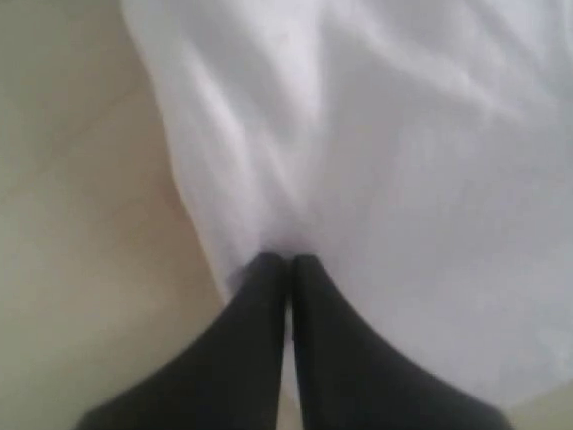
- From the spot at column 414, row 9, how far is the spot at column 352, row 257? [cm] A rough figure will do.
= 6
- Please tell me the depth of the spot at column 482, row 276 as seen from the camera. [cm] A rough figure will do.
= 14
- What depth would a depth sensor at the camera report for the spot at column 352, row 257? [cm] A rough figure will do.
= 13
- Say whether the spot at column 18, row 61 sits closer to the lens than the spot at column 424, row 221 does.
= Yes
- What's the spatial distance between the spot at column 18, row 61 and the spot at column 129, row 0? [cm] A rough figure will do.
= 2
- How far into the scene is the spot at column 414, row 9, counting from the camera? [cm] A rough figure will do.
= 10
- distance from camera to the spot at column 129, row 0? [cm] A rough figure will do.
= 9
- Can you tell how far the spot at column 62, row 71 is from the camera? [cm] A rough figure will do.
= 9
